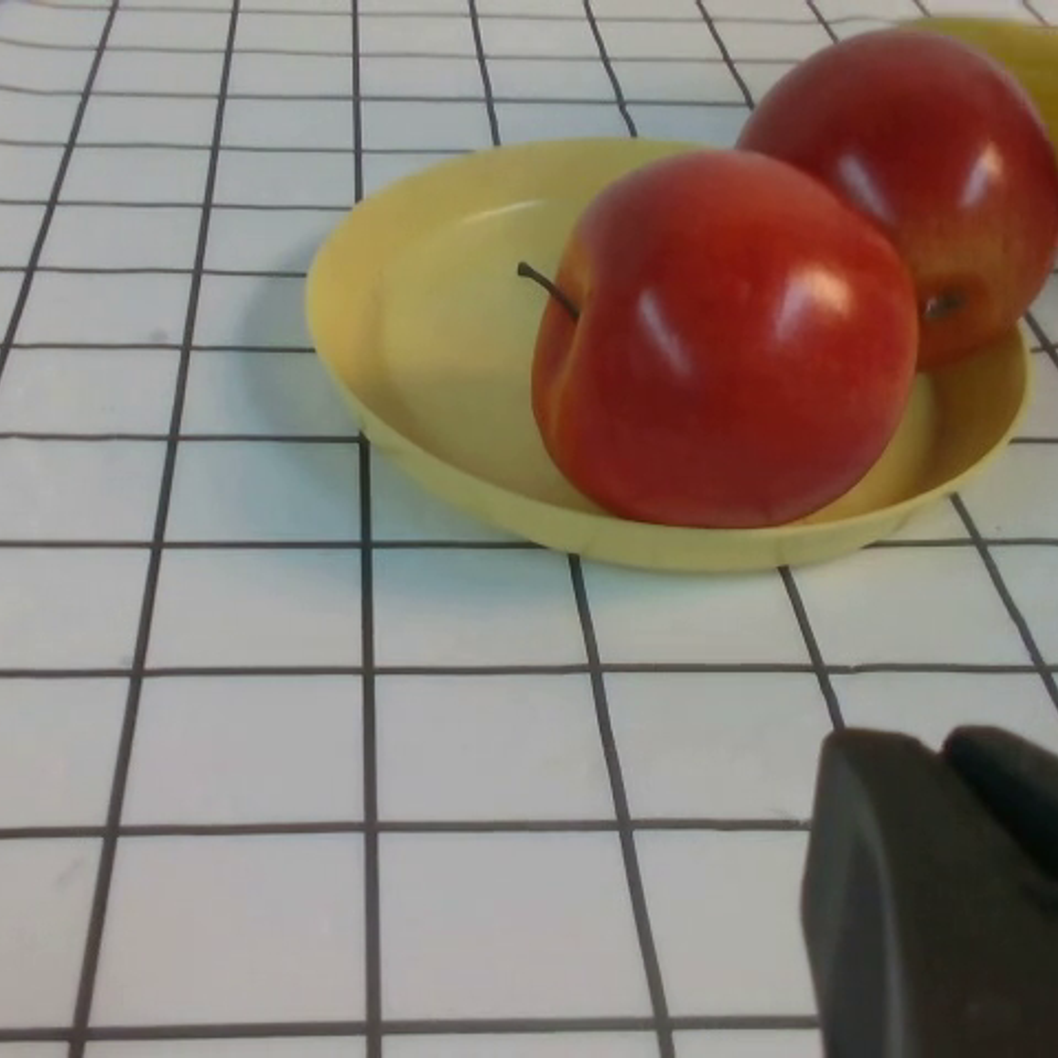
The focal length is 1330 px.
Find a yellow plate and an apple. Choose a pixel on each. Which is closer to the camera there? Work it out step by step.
Yellow plate: at (419, 309), depth ≈ 37.4 cm
Apple: at (920, 131), depth ≈ 30.0 cm
Depths: 30.0 < 37.4
Closer: apple
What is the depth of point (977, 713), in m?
0.272
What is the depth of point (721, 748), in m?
0.264
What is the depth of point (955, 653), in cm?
28.5
